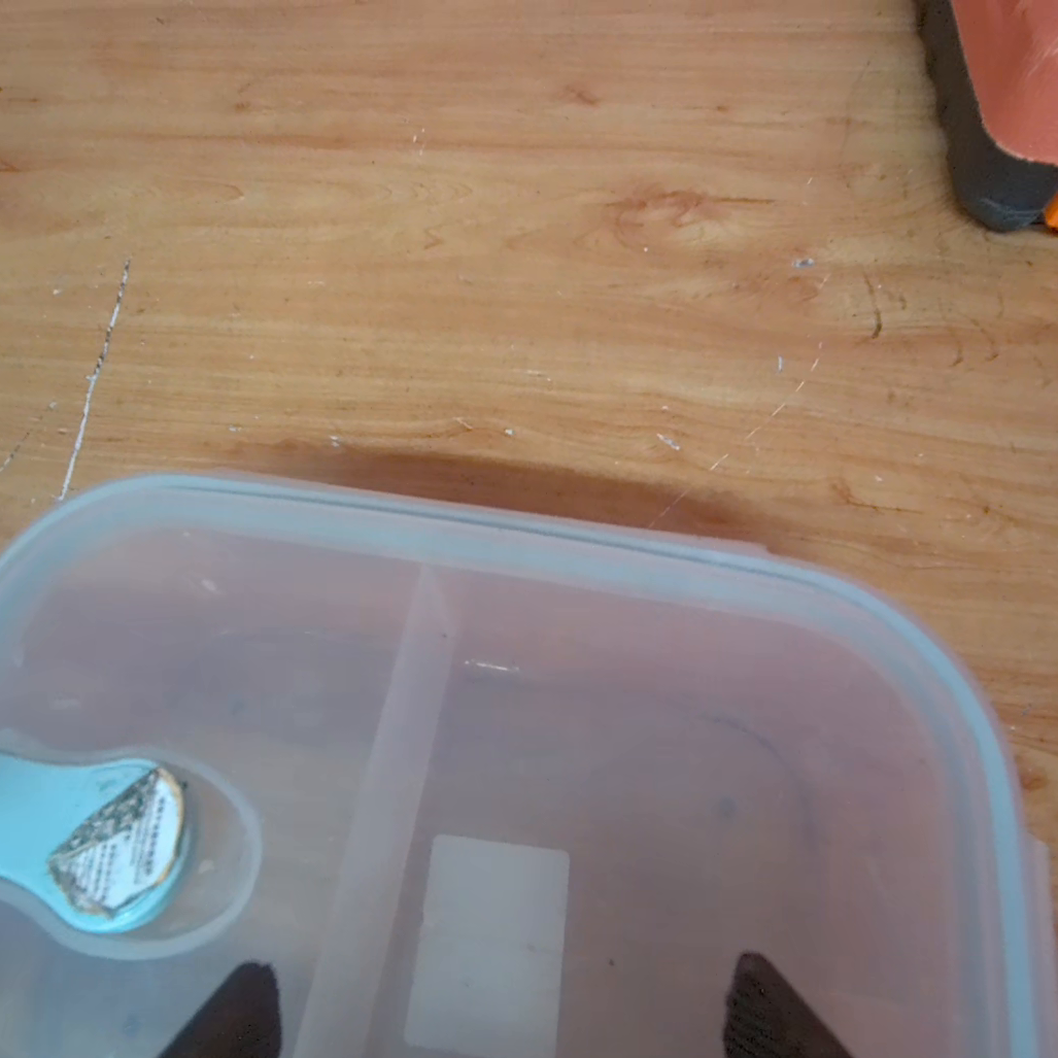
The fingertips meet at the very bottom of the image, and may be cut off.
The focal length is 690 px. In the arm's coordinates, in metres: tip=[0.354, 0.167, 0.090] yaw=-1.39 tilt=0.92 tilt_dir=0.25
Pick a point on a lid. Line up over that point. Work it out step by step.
Lid: pixel (466, 761)
Where the gripper would land: (535, 983)
Offset right in the picture ≈ -0.018 m
Offset up in the picture ≈ 0.049 m
Picture right, in the arm's axes = (cos(yaw), sin(yaw)) = (cos(-1.39), sin(-1.39)) = (0.180, -0.984)
Picture up, in the arm's axes = (-sin(yaw), cos(yaw)) = (0.984, 0.180)
Move = offset right × picture right + offset up × picture up = -0.018 × (0.180, -0.984) + 0.049 × (0.984, 0.180) = (0.045, 0.027) m
New position = tip + move = (0.354, 0.167) + (0.045, 0.027) = (0.399, 0.194) m
Distance to move = √(0.045² + 0.027²) = 0.052 m
Already lined up (within 0.02 m)? 0.052 ≥ 0.02, so no
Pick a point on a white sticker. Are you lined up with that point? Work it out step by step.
White sticker: pixel (493, 903)
Where the gripper would land: (535, 983)
Offset right in the picture ≈ -0.010 m
Offset up in the picture ≈ 0.016 m
Picture right, in the arm's axes = (cos(yaw), sin(yaw)) = (cos(-1.39), sin(-1.39)) = (0.180, -0.984)
Picture up, in the arm's axes = (-sin(yaw), cos(yaw)) = (0.984, 0.180)
Move = offset right × picture right + offset up × picture up = -0.010 × (0.180, -0.984) + 0.016 × (0.984, 0.180) = (0.014, 0.013) m
New position = tip + move = (0.354, 0.167) + (0.014, 0.013) = (0.368, 0.180) m
Distance to move = √(0.014² + 0.013²) = 0.019 m
Lined up (within 0.02 m)? 0.019 < 0.02, so yes
